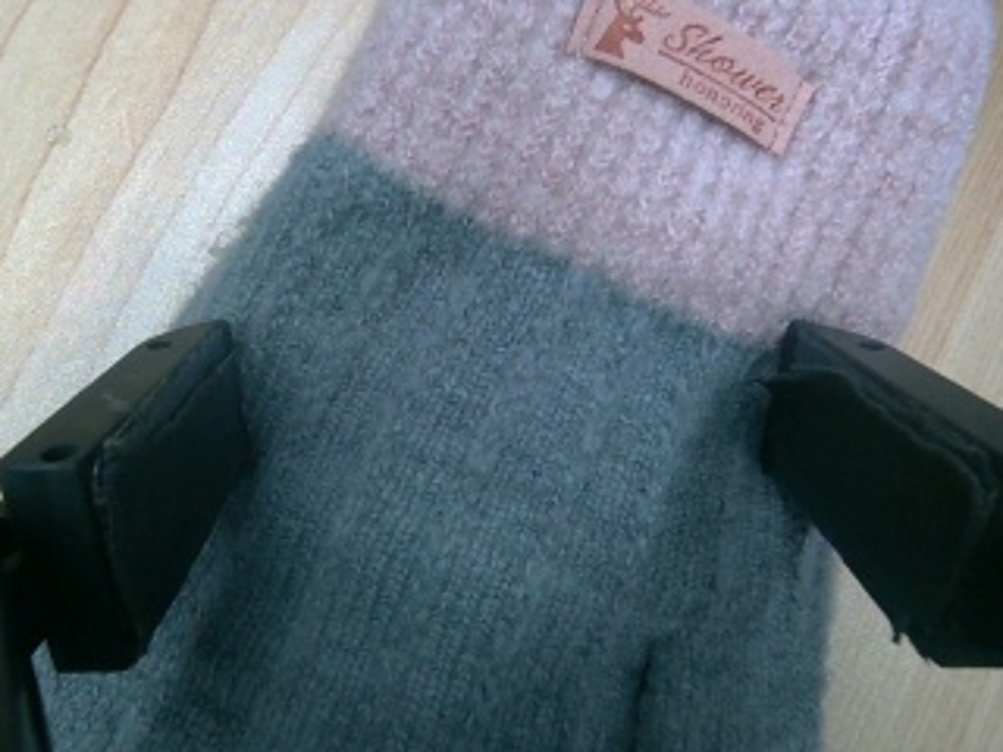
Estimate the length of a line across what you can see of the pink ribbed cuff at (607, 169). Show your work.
Physical size ≈ 7.7 cm
Edge pixels: (396, 169), (957, 169)
Apparent size = 957 - 396 = 561 px
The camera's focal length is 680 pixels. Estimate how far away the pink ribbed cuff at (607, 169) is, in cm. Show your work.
Depth = focal length × physical size / apparent size = 680 × 7.7 / 561 = 9.3 cm
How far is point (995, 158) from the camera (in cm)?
12.6
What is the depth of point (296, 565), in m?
0.085
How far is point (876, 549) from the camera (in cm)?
6.9
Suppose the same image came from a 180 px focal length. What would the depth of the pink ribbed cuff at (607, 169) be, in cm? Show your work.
Depth = focal length × physical size / apparent size = 180 × 7.7 / 561 = 2.5 cm
